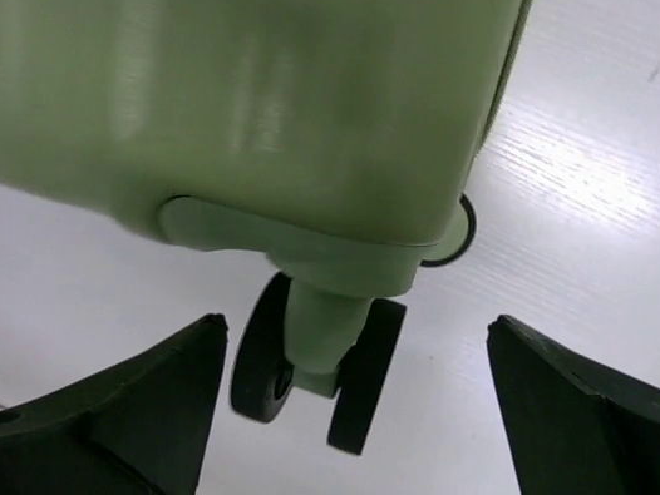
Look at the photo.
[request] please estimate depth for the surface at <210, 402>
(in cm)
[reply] Approx. 13.3 cm.
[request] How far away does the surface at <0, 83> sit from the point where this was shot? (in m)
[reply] Approx. 0.121 m.
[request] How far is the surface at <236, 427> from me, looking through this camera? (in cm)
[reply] Approx. 43.6 cm.
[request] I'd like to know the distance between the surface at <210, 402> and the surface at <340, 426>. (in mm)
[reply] Approx. 49 mm.
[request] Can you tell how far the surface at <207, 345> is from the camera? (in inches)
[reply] Approx. 5.2 in.
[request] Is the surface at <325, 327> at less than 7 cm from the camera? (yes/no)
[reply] No.
